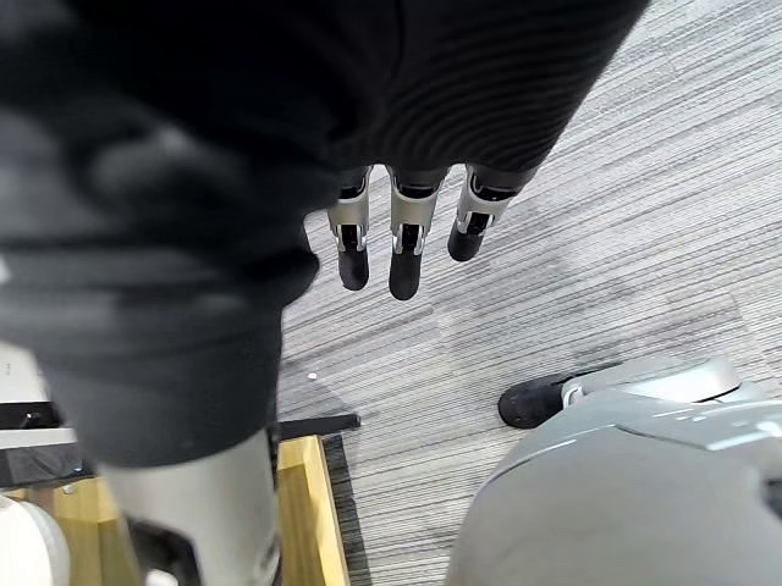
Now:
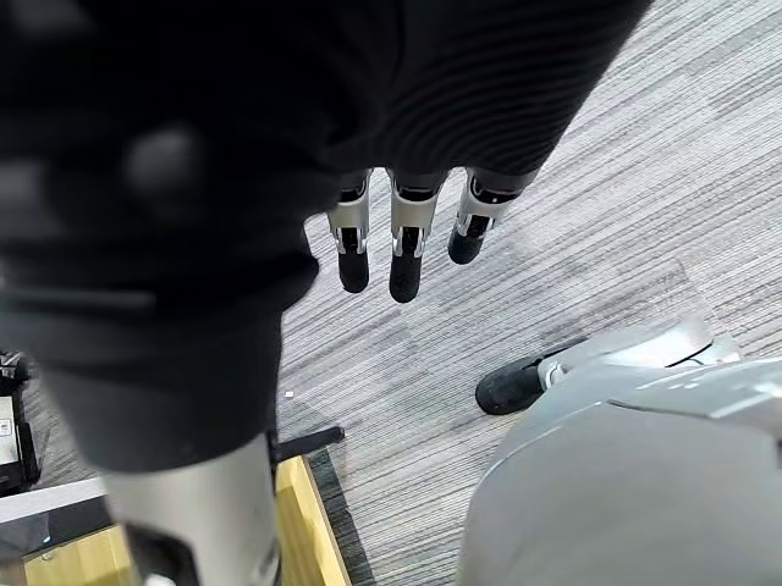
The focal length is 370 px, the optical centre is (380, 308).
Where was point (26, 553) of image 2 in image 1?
[57, 478]
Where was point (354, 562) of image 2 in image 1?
[352, 549]
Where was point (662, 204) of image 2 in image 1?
[724, 236]
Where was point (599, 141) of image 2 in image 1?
[665, 163]
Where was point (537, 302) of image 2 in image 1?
[576, 319]
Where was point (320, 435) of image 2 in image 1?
[337, 419]
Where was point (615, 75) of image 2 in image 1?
[691, 97]
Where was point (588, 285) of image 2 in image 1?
[633, 309]
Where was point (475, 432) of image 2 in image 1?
[492, 442]
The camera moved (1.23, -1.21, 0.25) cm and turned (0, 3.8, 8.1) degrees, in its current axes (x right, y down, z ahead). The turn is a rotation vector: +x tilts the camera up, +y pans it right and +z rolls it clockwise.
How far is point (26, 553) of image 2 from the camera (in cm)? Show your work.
Match in image 1: (57, 478)
Lens distortion: too large to triangulate
Depth ≈ 22.9 cm
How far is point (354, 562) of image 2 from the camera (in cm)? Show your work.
Match in image 1: (352, 549)
Lens distortion: small
Without the rotation = (352, 549) rotated by (0, -3.8, -8.1) degrees = (362, 553)
Disparity in y = 553 - 562 = -9 px, too small to triangulate
Depth ≈ 59.8 cm
